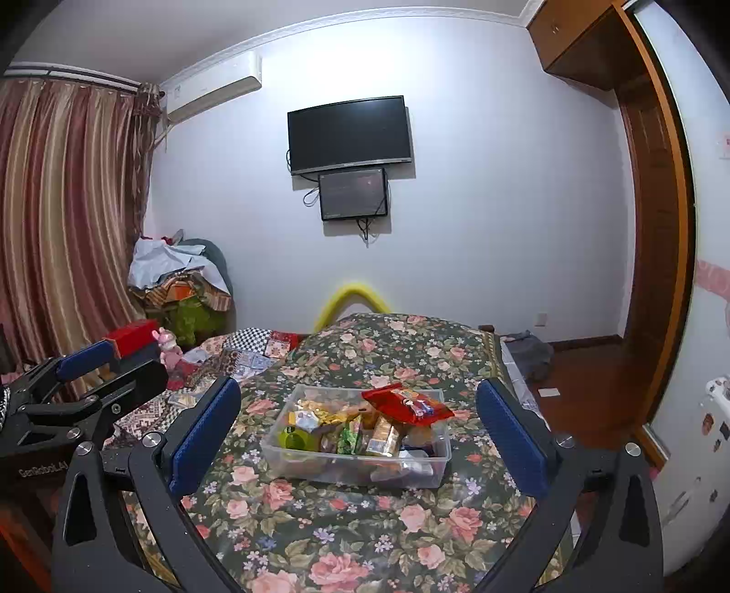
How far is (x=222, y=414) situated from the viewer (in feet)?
0.32

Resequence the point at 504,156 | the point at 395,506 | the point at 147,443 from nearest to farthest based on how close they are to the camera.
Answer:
the point at 147,443 < the point at 395,506 < the point at 504,156

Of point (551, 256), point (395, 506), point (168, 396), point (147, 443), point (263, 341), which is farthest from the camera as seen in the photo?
point (551, 256)

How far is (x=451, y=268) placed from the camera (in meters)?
1.66

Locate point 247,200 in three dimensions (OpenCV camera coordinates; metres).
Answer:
(-0.735, -0.685, 1.711)

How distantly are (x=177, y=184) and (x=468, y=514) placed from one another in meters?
2.46

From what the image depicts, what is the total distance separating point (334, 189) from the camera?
1.54 meters

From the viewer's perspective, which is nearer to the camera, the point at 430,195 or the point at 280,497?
the point at 280,497

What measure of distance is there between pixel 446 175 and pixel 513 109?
27.38 inches

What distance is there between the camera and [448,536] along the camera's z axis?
24.5 centimetres

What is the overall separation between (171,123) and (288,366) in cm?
227.9

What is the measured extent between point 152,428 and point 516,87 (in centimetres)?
254.7

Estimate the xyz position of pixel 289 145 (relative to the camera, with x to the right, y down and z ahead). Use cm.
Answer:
(-41.0, -96.5, 150.3)

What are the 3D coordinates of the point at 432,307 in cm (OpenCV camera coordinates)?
(47.6, 2.7, 174.5)

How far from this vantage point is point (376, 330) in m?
0.89

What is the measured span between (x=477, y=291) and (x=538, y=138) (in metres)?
1.12

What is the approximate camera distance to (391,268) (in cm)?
171.1

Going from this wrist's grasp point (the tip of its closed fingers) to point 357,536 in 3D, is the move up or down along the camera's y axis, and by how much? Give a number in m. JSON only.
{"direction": "down", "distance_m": 0.251}

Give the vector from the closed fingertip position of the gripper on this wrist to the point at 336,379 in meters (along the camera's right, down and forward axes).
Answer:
(-0.054, 0.158, 0.567)

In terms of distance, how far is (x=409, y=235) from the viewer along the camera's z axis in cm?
163.3

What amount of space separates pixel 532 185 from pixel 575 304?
2.936ft

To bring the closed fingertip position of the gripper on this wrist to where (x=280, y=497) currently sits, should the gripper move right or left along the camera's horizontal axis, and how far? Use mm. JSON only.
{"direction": "left", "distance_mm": 110}

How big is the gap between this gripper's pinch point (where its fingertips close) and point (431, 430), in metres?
0.27

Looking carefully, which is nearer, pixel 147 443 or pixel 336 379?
pixel 147 443

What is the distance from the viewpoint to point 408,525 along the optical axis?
10.80 inches

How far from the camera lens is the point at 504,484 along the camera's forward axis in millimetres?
298

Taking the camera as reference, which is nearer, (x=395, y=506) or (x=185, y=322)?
(x=395, y=506)
